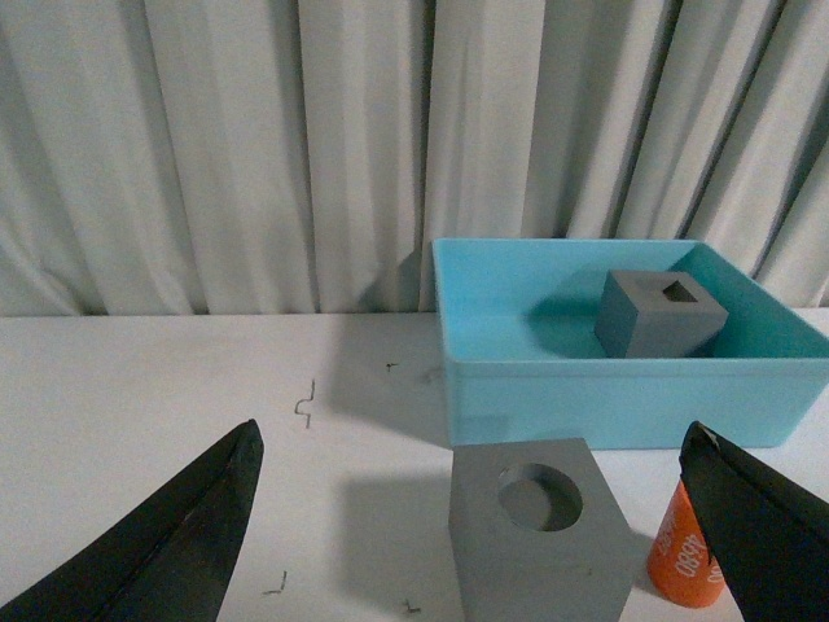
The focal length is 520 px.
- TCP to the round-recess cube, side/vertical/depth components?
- Right: 0.061 metres, down: 0.176 metres, forward: 0.111 metres
